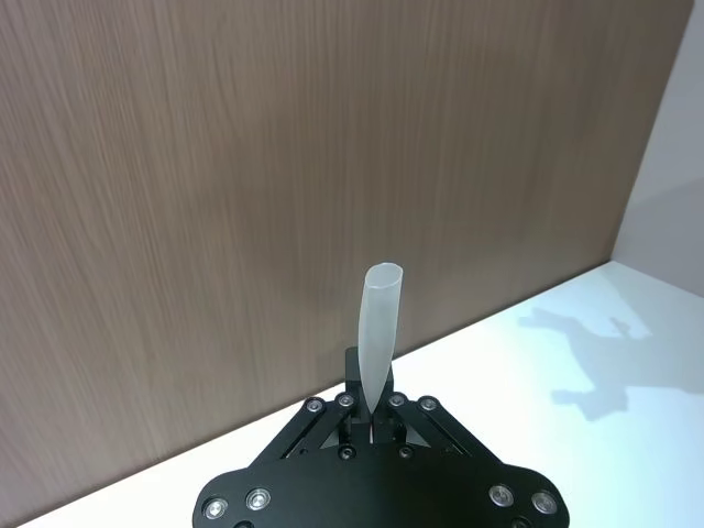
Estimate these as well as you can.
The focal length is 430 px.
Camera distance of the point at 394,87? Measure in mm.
approx. 394 mm
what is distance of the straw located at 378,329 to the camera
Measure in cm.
approx. 16.1 cm
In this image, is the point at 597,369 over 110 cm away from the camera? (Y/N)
N
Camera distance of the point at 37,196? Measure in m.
approx. 0.282 m
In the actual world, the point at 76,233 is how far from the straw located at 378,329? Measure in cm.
approx. 25.5 cm
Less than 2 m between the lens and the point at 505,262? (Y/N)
Y
